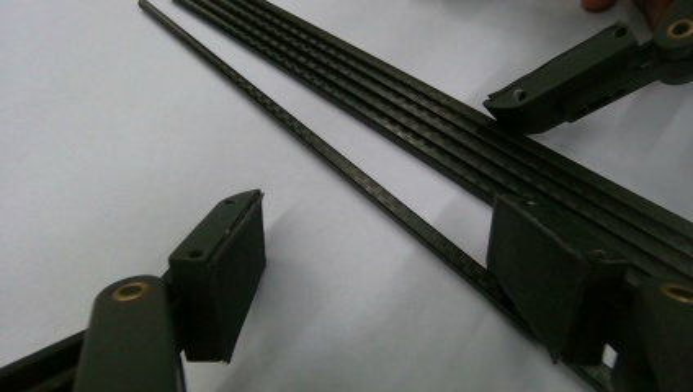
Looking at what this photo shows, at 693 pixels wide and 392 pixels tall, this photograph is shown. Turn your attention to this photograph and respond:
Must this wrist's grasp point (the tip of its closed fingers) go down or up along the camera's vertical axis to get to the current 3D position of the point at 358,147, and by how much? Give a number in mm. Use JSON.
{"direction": "up", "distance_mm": 23}

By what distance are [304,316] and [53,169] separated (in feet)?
0.324

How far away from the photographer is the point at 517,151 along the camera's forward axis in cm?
11.5

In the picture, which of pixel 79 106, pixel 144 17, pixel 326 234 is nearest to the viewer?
pixel 326 234

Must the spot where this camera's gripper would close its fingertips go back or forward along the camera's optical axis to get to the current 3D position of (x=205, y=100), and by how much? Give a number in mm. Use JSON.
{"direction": "forward", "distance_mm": 18}

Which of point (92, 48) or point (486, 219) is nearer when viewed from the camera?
point (486, 219)

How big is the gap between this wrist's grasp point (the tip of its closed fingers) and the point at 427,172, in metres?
0.022

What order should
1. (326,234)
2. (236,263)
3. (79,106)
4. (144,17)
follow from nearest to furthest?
(236,263), (326,234), (79,106), (144,17)

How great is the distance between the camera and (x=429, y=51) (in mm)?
143

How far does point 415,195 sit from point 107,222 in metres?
0.096

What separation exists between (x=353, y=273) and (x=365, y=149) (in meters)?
0.043

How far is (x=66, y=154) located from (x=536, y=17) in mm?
193

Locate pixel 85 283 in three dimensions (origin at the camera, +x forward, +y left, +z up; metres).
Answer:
(0.100, 0.074, -0.025)

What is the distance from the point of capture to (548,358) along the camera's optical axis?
9.1 centimetres

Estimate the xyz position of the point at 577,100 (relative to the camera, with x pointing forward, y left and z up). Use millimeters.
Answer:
(101, -67, 27)

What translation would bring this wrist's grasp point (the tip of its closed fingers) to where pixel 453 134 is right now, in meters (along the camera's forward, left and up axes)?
(0.006, -0.026, 0.027)

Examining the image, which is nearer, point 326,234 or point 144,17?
point 326,234

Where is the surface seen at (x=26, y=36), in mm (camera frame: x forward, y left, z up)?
(146, 132, 66)

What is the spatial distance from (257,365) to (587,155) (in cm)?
12.4

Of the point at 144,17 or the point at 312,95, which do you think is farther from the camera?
the point at 144,17

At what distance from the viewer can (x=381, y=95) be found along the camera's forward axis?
0.415 feet

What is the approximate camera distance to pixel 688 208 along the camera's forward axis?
11.1 cm

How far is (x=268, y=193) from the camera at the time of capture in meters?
0.113

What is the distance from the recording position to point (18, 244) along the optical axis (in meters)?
0.105

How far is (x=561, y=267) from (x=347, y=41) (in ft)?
0.390

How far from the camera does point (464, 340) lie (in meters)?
0.093

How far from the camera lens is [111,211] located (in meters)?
0.110
